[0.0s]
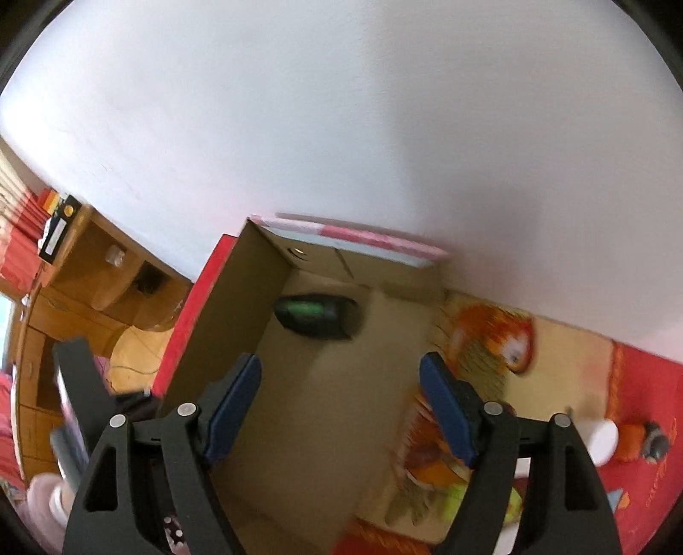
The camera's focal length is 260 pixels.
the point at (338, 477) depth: 18.8 centimeters
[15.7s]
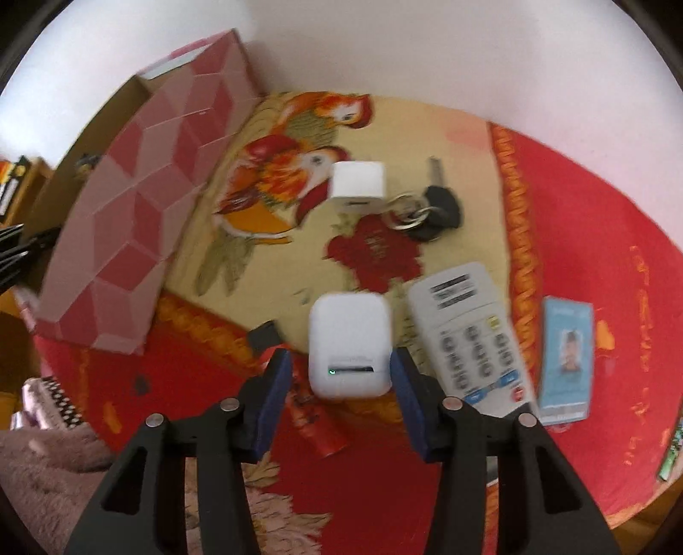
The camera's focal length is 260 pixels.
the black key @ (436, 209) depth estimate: 15.7 centimeters
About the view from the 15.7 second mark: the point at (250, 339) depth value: 15.3 centimeters
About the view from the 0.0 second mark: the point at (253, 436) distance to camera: 21.6 centimeters
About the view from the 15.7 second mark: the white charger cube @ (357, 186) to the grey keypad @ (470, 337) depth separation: 3.0 centimeters
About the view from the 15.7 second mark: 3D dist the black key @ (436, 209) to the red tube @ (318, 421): 14.5 centimeters
